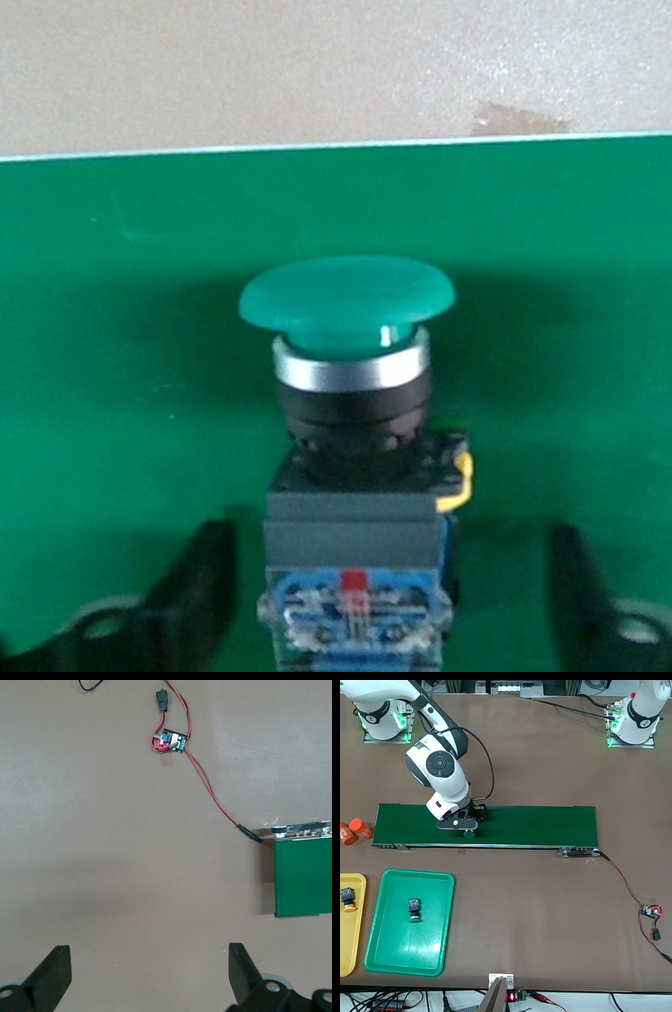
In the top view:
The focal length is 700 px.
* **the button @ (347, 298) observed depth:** 128 mm
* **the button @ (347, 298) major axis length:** 41 mm
